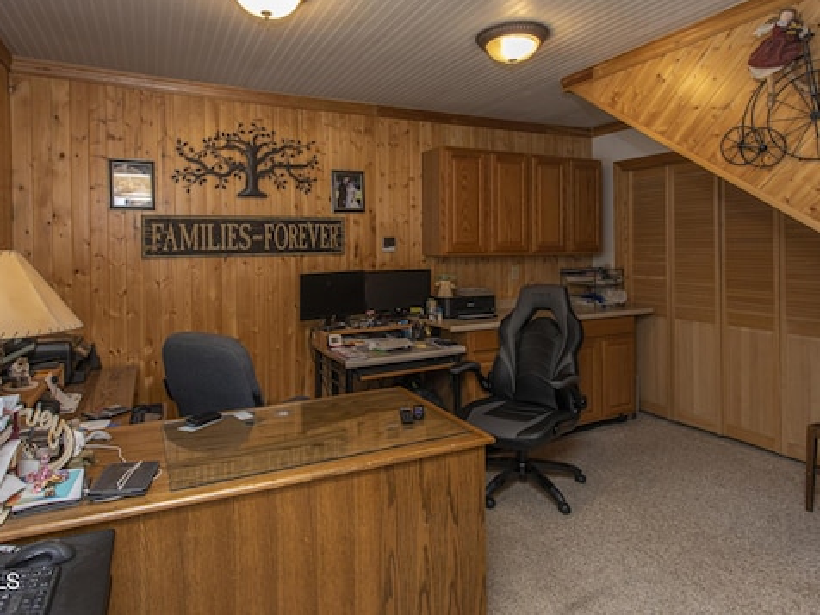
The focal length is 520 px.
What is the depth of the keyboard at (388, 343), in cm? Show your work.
Opposite edges: (366, 346), (411, 341)
Actual span ≈ 31.0 cm
Apparent span = √((411 − 366)² + (346 − 341)²) = 45 px
Distance = focal length × actual span / apparent span = 520 × 31.0 / 45 = 358.2 cm
